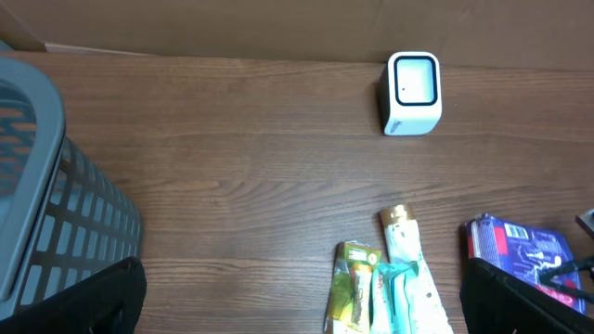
remaining gripper advance to the grey basket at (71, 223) (cm):
14
the grey basket side relative to gripper (left/right):
left
